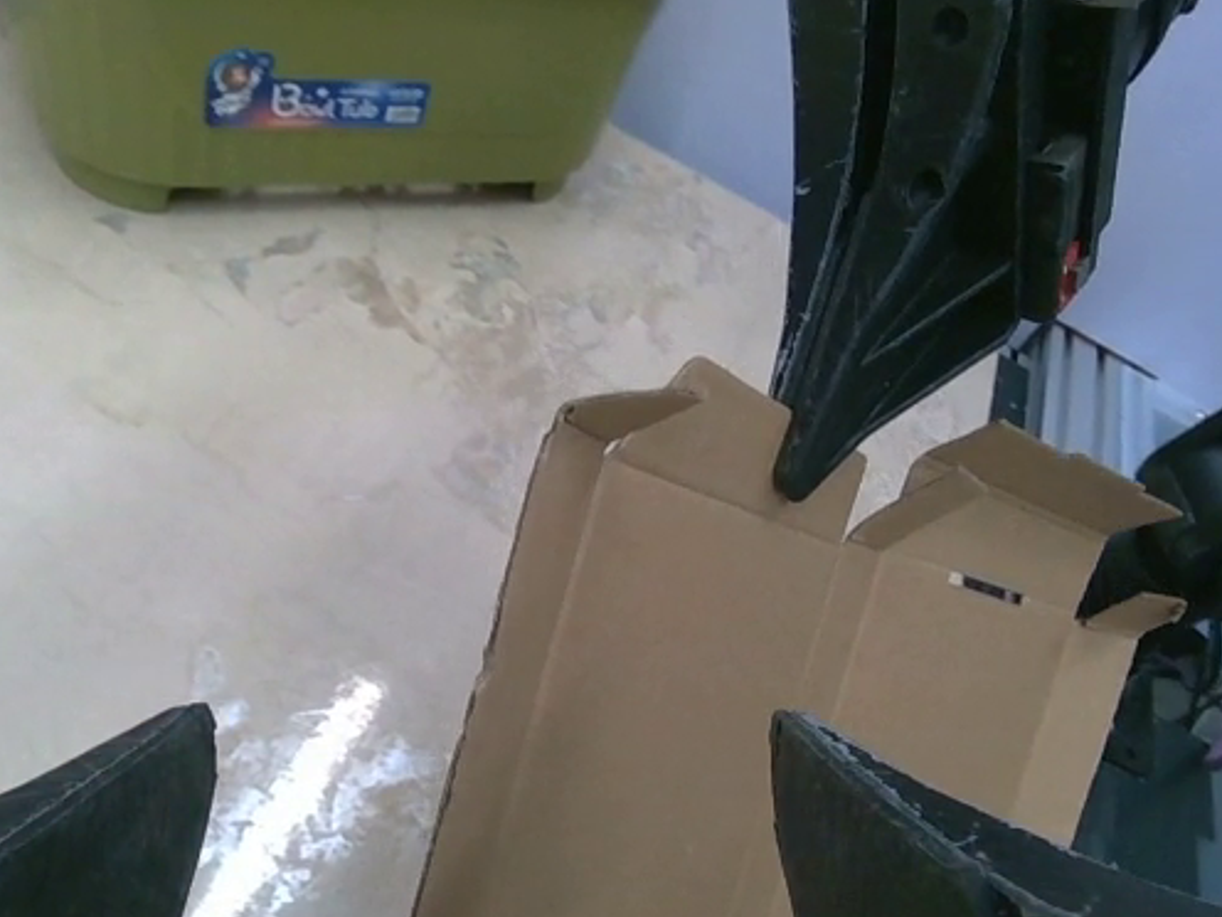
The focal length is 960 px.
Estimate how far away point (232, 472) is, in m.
0.456
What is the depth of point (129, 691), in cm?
38.6
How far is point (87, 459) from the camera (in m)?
0.437
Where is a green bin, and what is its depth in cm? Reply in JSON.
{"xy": [171, 80], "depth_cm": 45.6}
